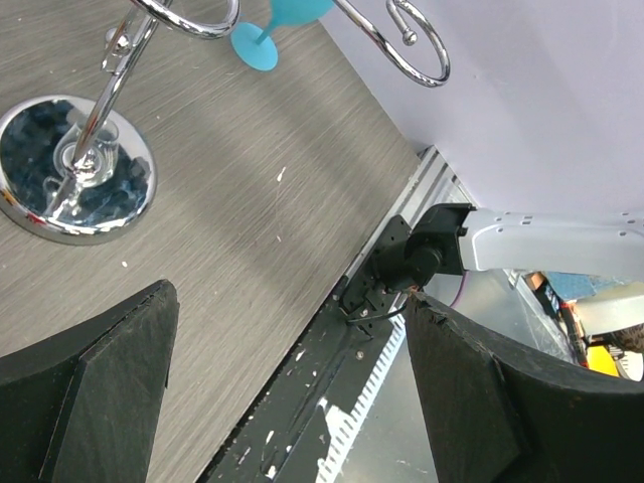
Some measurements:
Checking: how far is point (548, 285) from my camera right now? -> About 35.7 inches.
Okay, point (34, 350) versus point (562, 153): which one's closer to the camera? -> Point (34, 350).
Point (320, 207) — depth? -> About 23.4 inches.
i need the depth for point (128, 144) -> About 16.6 inches.
In this picture, how far from the camera is point (497, 68)? -> About 27.3 inches.
Depth reading at point (47, 213)? -> About 14.1 inches.
how far is it point (320, 207) to point (128, 144) -> About 10.3 inches.
